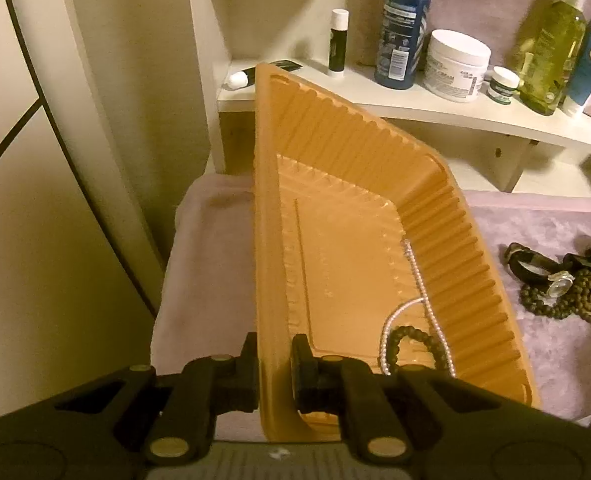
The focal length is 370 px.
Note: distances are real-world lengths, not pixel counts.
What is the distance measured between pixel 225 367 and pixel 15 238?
0.363m

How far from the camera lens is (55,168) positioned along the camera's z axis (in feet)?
1.267

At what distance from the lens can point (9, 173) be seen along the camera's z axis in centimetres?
29.8

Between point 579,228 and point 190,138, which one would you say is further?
point 190,138

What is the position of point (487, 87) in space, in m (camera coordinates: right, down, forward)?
(0.216, -0.172, 0.351)

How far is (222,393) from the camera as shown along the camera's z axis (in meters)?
0.086

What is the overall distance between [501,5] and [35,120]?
0.526 m

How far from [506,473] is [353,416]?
0.110 ft

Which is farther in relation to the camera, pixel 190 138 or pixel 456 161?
pixel 190 138

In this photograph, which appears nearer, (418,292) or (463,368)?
(463,368)

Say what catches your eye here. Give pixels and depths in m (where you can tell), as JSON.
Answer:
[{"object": "dark bead bracelet", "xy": [418, 342]}, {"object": "pale wall panel", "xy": [15, 185], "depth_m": 0.311}, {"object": "orange plastic tray", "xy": [448, 255], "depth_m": 0.294}, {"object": "white pearl strand", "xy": [425, 299]}]

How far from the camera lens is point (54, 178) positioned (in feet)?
1.261

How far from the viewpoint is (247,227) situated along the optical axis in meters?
0.349

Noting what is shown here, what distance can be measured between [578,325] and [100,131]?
1.899 ft

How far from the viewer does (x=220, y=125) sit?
33.8 centimetres

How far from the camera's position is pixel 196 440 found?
60 millimetres

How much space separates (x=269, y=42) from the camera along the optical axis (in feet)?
1.188

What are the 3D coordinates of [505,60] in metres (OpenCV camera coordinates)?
(0.243, -0.208, 0.342)
